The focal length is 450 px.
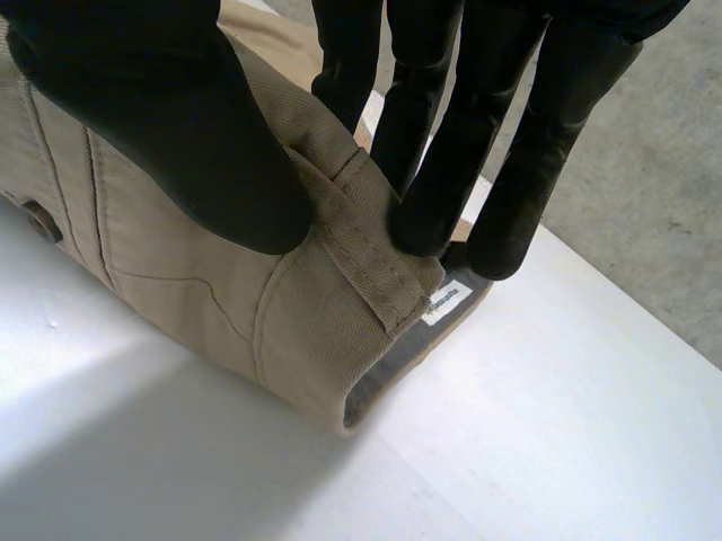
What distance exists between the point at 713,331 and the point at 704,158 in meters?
0.235

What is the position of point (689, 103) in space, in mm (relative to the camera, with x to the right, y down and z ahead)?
(407, -201, 538)

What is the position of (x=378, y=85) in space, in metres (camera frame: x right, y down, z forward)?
(0.034, -0.293, 0.713)

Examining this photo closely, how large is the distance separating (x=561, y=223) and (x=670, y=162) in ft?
0.494

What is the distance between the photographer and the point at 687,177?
0.561m

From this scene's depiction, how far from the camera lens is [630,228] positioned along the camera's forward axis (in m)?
0.608

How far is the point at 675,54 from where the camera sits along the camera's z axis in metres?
0.532

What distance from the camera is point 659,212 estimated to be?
1.923ft

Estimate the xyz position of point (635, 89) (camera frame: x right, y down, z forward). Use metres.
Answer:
(0.354, -0.226, 0.559)

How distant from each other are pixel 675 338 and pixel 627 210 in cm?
18.3

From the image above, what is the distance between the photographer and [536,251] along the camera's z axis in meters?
0.550

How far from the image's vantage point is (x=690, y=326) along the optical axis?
60.7cm

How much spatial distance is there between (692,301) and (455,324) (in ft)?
1.578

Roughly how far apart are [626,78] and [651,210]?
0.175 metres

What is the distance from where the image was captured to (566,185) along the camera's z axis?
62.9 centimetres

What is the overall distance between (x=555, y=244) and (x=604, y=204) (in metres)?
0.087

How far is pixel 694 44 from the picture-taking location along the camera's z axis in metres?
0.522

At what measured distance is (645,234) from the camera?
0.601m
